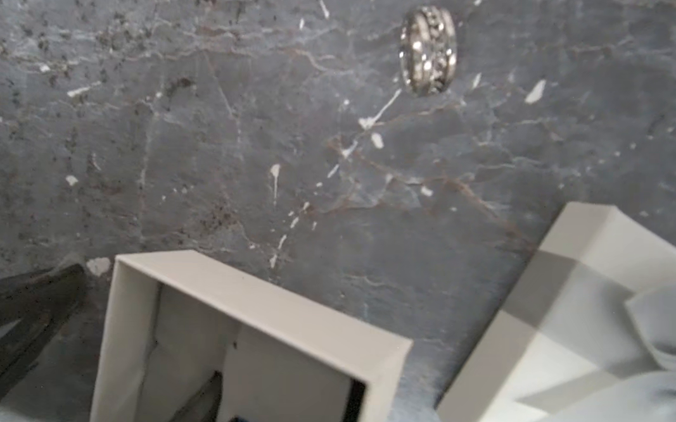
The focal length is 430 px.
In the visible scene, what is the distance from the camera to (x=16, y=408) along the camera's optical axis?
5.06 inches

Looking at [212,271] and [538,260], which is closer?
[212,271]

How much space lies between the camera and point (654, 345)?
0.129 m

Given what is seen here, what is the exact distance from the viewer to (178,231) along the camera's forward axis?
0.131 metres

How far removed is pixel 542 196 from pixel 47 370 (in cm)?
17.1

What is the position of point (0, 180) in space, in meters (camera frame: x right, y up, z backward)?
(-0.110, 0.010, -0.121)

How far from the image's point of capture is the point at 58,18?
0.394 ft

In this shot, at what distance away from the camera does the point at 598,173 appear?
0.148m

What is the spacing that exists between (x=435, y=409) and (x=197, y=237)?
96 millimetres

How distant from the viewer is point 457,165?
0.464 feet

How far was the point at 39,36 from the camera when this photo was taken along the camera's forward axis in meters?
0.120

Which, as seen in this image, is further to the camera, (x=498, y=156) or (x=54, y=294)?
(x=498, y=156)

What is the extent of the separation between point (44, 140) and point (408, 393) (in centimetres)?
14.3

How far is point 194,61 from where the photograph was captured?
0.127 meters

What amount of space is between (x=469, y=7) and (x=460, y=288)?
0.261 ft

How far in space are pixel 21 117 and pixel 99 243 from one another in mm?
45

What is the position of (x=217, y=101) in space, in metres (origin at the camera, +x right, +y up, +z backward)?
(-0.038, 0.032, -0.129)

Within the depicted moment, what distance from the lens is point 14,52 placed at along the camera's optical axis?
0.390 feet

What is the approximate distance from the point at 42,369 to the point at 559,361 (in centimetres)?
16.2

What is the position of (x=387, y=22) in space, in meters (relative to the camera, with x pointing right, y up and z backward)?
(0.013, 0.052, -0.134)
